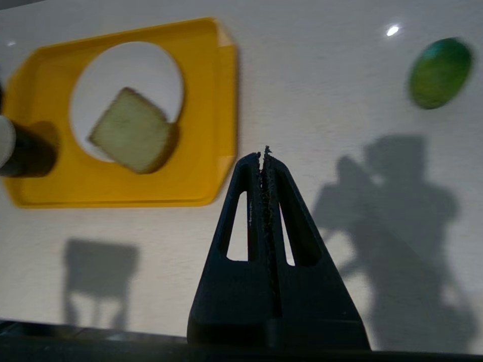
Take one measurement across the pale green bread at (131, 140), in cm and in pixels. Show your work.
Physical size ≈ 10.1 cm
Opposite edges: (116, 161), (157, 107)
Apparent size = sqrt((157 - 116)^2 + (161 - 107)^2) = 68 px
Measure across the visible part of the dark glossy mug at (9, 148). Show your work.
Physical size ≈ 8.1 cm
Opposite edges: (6, 176), (13, 123)
Apparent size = sqrt((13 - 6)^2 + (176 - 123)^2) = 53 px
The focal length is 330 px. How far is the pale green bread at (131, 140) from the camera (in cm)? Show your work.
Distance = focal length * physical size / apparent size = 330 * 10.1 / 68 = 49.0 cm
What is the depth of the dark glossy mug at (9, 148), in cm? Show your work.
Distance = focal length * physical size / apparent size = 330 * 8.1 / 53 = 50.4 cm
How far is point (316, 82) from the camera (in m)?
0.47
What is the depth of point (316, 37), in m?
0.48
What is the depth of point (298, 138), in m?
0.46
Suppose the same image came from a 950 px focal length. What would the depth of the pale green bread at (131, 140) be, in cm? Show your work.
Distance = focal length * physical size / apparent size = 950 * 10.1 / 68 = 141.1 cm
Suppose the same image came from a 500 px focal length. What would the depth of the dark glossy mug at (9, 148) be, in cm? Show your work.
Distance = focal length * physical size / apparent size = 500 * 8.1 / 53 = 76.4 cm
